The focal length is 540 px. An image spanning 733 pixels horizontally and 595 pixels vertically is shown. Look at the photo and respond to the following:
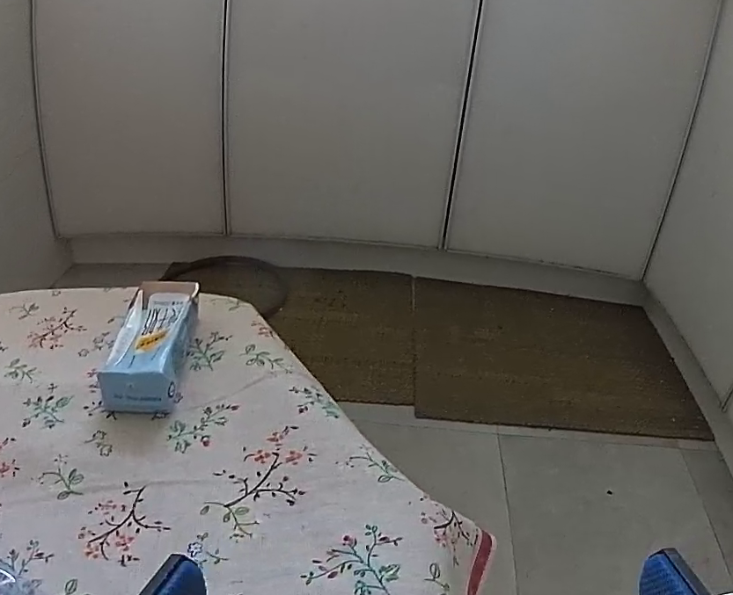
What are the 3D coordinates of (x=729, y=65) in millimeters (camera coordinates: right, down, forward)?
(555, -413, 675)

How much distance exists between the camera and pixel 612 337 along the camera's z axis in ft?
3.03

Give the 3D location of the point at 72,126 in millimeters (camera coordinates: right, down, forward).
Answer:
(-556, -350, 892)

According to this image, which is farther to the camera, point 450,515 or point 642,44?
point 642,44

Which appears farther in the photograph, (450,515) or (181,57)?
(181,57)

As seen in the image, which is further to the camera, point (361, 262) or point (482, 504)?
point (361, 262)

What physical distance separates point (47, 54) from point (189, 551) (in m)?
0.97

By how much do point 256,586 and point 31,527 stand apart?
0.15 metres

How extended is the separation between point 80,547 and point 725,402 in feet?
2.54

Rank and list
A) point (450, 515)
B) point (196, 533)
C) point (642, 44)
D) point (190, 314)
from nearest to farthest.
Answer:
point (196, 533) < point (450, 515) < point (190, 314) < point (642, 44)

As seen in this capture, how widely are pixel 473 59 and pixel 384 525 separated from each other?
0.75 meters

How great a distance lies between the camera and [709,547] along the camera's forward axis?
53.2 cm

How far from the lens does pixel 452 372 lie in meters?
0.81

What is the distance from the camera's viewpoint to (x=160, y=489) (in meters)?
0.29

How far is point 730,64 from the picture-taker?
2.204 ft

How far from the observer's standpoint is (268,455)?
0.32 metres

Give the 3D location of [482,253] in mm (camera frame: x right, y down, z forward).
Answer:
(210, -84, 984)

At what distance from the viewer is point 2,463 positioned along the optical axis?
0.29 m

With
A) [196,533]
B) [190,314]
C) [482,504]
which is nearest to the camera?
[196,533]

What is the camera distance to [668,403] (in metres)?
0.77

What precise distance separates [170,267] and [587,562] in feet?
2.99

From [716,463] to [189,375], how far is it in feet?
2.39

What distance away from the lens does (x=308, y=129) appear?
887 mm
